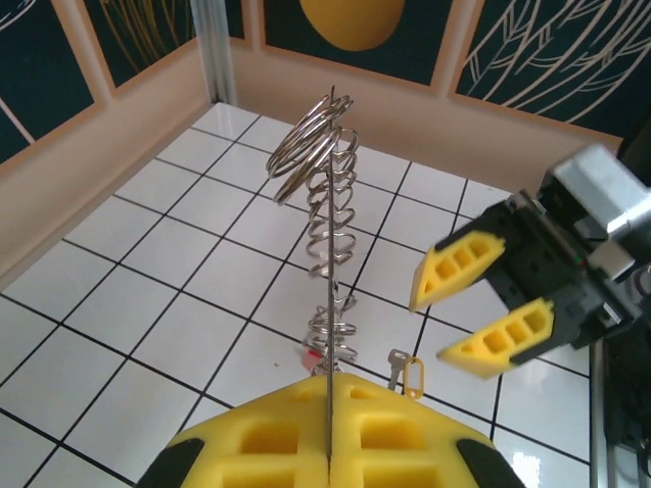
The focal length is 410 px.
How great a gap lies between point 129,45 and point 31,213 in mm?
287

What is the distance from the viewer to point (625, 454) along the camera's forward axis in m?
0.422

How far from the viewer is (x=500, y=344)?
22.2 centimetres

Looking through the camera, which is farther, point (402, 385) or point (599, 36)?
point (599, 36)

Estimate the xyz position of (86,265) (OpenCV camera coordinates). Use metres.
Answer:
(-0.319, 0.029, 0.534)

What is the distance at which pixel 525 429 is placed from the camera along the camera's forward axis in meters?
0.432

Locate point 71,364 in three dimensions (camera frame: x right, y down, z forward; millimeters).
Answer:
(-285, 136, 447)

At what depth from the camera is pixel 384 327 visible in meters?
0.503

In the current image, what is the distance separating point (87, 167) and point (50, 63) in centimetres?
15.2

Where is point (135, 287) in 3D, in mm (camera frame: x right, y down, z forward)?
(-245, 56, 518)

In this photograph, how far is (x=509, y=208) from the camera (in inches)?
9.96

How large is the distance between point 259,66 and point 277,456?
2.680 ft

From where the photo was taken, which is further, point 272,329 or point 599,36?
point 599,36

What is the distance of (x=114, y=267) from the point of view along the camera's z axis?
536 millimetres

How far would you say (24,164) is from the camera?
1.692 ft

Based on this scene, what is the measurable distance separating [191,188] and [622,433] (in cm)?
64.0

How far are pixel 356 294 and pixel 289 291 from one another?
0.087 meters

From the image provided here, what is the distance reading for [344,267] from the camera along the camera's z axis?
557mm

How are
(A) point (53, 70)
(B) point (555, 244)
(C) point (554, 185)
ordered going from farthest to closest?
(A) point (53, 70), (B) point (555, 244), (C) point (554, 185)

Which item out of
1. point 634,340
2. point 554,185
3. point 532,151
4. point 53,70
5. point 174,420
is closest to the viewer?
point 554,185

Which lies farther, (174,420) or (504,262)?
(174,420)

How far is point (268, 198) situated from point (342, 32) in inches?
12.07

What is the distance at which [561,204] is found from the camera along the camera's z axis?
0.207m
